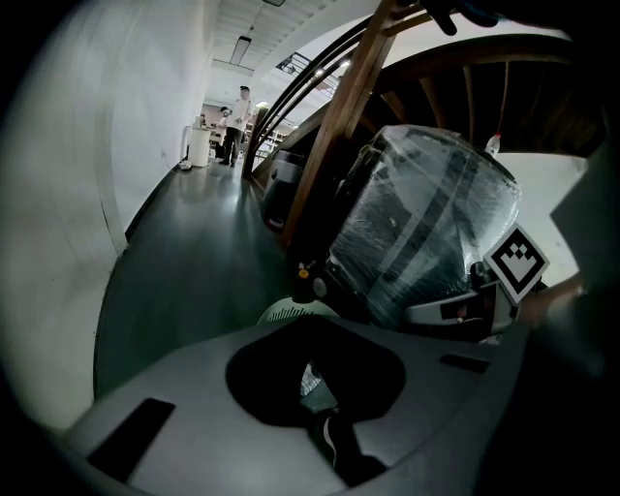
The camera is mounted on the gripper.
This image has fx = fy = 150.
Point [317, 281] is at a depth of 90 centimetres.
Point [287, 294] and point [348, 227] sit about 53 centimetres from each other.
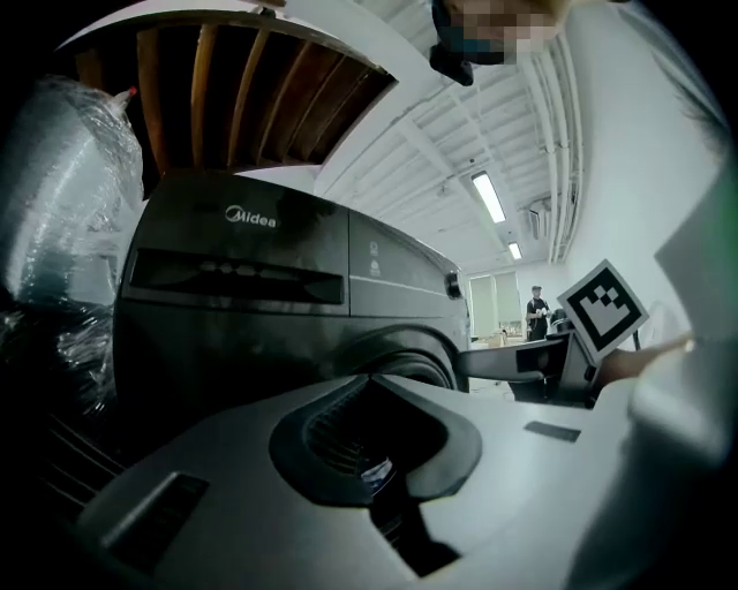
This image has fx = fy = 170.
Point [401, 361] is at a depth of 23 centimetres.
Point [426, 241] and point [427, 186] sit about 179 centimetres from each other.
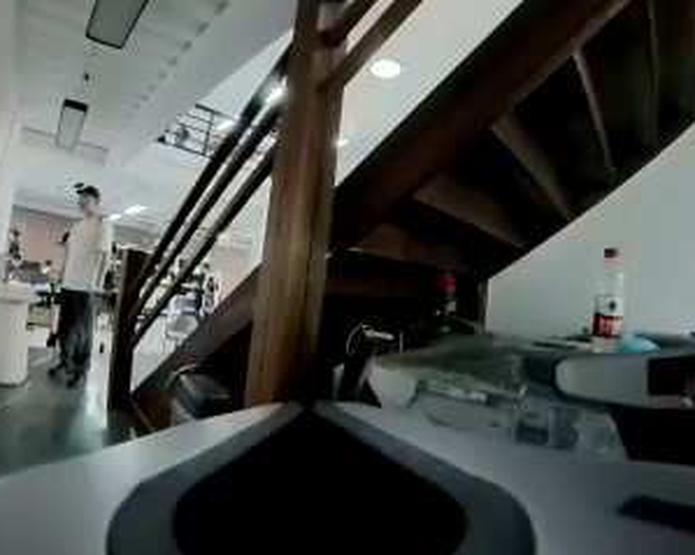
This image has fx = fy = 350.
Point [238, 393] is at a depth of 137 centimetres.
Point [68, 451] and point [463, 310] sit about 249 centimetres from each other.
